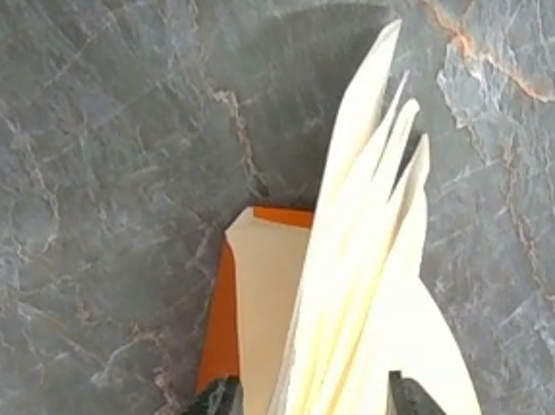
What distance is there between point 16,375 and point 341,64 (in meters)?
0.14

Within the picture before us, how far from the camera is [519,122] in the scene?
0.25 metres

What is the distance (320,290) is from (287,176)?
2.82 inches

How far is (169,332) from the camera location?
263mm

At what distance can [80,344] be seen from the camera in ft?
0.85

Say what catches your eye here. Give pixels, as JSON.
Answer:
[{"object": "orange holder", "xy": [223, 307]}]

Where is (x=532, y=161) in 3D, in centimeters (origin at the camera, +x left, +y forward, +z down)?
(-7.8, 25.5, -1.4)

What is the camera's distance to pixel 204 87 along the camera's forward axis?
0.23 metres

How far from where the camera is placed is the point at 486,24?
0.763ft

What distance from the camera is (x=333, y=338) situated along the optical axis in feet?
0.61

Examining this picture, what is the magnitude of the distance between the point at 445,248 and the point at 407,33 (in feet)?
0.23

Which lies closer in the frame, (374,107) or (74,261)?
(374,107)

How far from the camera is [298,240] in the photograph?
231 millimetres

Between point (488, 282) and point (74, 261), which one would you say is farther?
point (488, 282)

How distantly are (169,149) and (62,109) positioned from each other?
30 mm

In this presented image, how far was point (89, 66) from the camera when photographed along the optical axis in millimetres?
222

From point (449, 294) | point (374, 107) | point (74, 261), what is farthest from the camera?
point (449, 294)

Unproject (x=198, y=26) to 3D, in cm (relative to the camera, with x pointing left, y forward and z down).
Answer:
(2.0, 22.1, -4.6)
